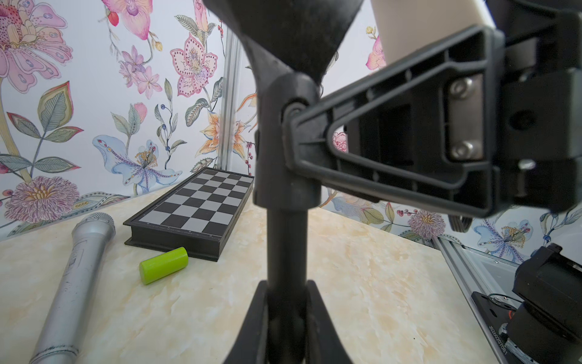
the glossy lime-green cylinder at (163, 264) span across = 1.2 in
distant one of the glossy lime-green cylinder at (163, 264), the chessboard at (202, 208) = the chessboard
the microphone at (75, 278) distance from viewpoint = 9.4 in
